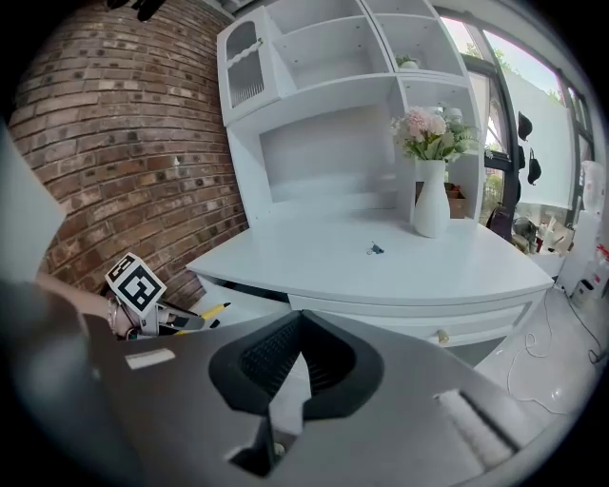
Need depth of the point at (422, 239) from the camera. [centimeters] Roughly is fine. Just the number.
32
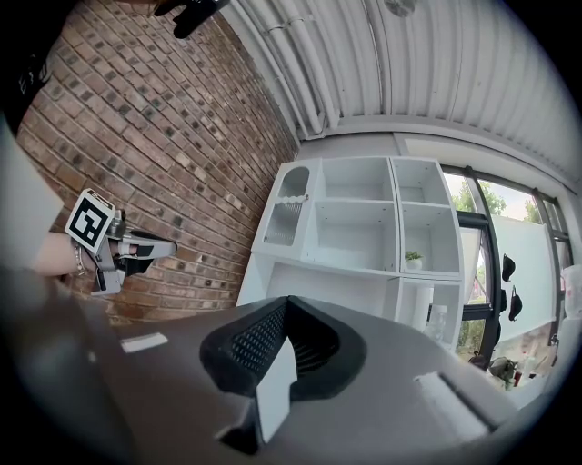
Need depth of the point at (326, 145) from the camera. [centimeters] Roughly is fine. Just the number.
135
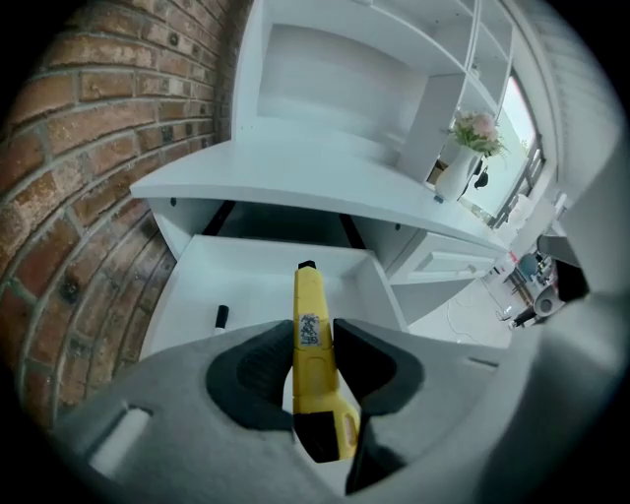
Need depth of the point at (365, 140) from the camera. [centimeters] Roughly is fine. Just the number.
57
